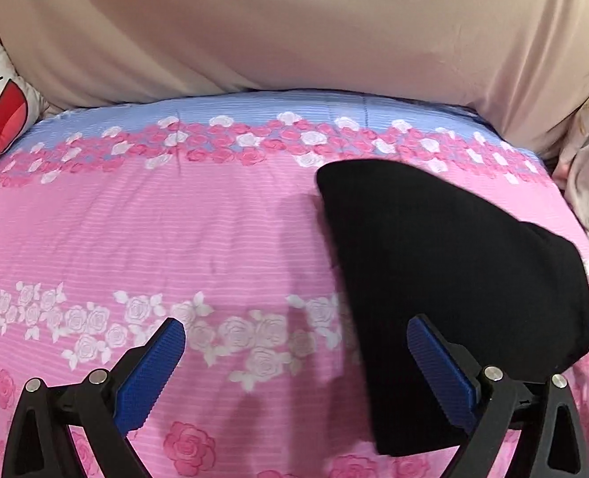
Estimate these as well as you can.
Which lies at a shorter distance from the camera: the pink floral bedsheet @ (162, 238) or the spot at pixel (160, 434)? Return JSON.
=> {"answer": "spot at pixel (160, 434)"}
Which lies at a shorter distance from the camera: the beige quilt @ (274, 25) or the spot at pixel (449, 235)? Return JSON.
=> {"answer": "spot at pixel (449, 235)"}
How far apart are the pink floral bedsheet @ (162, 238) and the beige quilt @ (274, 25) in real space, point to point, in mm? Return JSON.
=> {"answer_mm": 309}
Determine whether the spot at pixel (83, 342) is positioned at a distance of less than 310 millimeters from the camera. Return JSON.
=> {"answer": true}
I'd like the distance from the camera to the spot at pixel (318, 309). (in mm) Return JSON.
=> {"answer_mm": 205}
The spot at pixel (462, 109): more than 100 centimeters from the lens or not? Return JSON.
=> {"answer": false}
